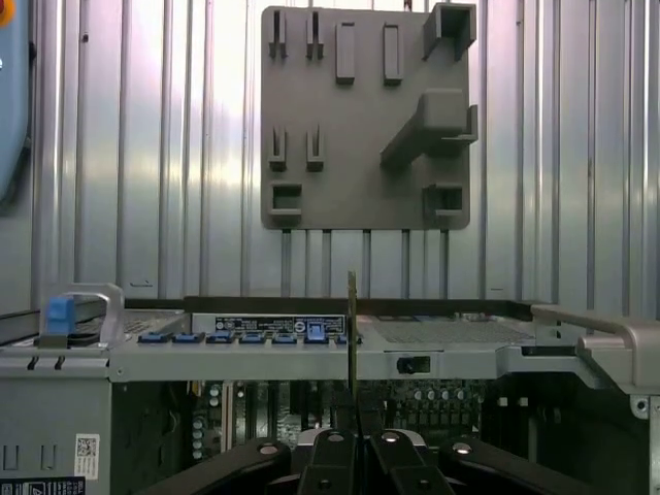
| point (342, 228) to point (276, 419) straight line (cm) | 19.0 |
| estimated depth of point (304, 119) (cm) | 39.8 |
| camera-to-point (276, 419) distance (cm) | 37.9 |
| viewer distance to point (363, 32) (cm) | 40.2 |
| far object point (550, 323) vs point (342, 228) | point (342, 228) |
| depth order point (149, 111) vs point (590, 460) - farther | point (149, 111) |
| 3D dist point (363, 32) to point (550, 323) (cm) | 32.1 |
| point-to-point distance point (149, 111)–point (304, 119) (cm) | 15.1 |
